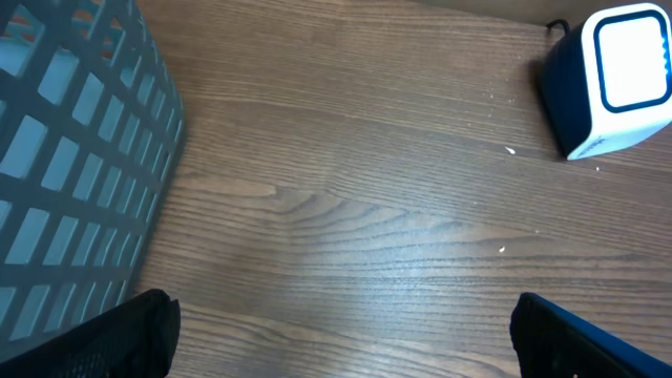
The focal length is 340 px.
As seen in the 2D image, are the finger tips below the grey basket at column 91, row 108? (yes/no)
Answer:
yes
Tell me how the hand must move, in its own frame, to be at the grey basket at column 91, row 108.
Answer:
131 mm to the left, 32 mm up, 110 mm forward
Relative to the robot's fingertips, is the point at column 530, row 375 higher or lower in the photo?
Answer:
lower
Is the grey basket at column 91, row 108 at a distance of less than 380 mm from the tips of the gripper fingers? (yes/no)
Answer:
yes
